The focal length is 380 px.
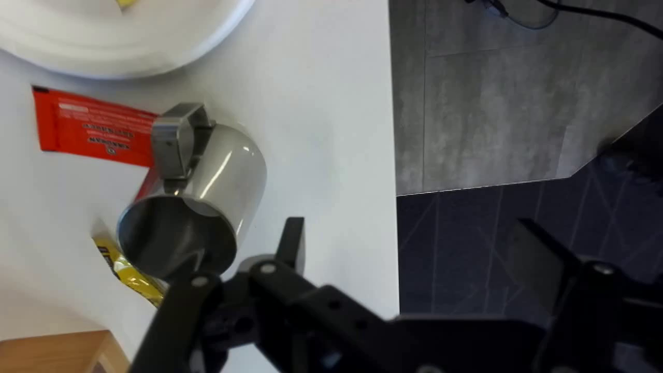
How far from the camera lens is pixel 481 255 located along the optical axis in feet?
4.541

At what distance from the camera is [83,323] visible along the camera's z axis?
1.196 feet

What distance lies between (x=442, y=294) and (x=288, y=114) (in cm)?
136.9

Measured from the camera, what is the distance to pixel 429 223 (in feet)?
4.285

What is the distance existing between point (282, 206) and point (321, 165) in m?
0.048

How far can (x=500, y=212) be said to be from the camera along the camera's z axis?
129.9 centimetres

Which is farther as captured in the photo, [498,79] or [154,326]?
[498,79]

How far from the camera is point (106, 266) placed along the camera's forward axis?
33.0 centimetres

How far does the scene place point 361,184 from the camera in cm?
29.8

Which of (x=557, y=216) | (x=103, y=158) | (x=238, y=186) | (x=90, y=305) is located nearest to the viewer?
(x=238, y=186)

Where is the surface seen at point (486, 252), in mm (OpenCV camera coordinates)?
(550, 231, 1377)

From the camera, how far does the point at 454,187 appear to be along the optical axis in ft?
4.055

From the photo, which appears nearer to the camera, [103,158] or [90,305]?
[103,158]

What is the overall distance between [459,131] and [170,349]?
1.155m

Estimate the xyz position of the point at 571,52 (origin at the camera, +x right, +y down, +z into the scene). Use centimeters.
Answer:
(65.1, -37.5, 104.8)

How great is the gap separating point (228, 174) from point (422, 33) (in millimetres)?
928

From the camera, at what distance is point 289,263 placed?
0.409 feet

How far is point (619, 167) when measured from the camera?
1.221 metres

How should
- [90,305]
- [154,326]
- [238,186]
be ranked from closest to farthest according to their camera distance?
[154,326], [238,186], [90,305]

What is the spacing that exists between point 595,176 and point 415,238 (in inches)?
24.48

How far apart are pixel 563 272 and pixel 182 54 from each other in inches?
8.88

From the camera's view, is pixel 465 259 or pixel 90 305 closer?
pixel 90 305

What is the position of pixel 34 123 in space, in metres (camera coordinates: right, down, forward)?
(-0.209, -0.045, 0.265)
